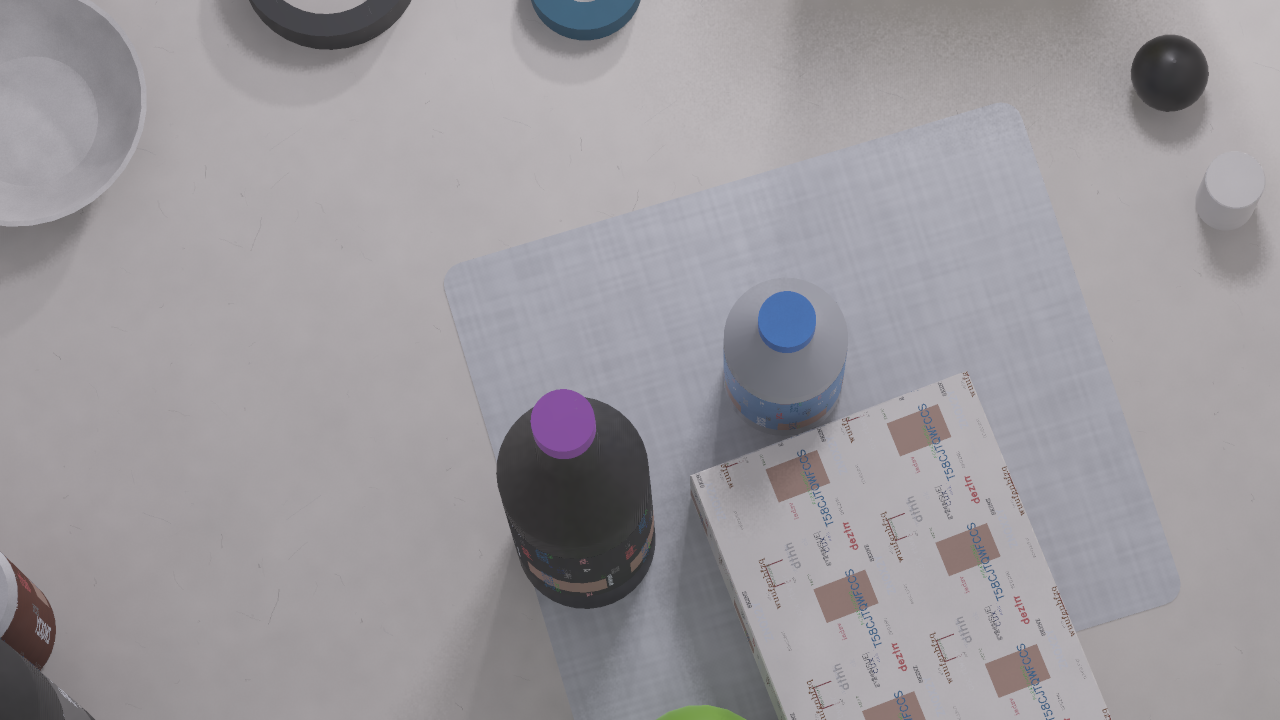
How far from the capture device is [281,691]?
6.618 ft

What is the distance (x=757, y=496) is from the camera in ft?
6.488

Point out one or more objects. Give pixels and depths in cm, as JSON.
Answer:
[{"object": "bottle", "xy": [578, 499], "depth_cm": 181.1}]

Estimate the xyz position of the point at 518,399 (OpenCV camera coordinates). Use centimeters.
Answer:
(-6.7, 2.2, 205.1)

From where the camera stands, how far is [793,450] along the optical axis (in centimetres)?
198.3

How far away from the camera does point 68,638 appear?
2.027 meters

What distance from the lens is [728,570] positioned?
1969 millimetres

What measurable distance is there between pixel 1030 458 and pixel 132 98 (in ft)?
1.757

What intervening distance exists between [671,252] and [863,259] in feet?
0.350

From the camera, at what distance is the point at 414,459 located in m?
2.046

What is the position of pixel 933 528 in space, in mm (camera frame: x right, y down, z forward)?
(155, 89, 1972)

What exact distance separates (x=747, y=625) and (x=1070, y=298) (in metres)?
0.266

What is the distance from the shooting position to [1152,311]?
6.745 feet

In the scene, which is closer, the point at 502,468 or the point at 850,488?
the point at 502,468

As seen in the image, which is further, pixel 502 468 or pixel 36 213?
pixel 36 213

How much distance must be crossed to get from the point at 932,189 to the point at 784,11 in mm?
133

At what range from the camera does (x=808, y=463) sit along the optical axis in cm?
198.1
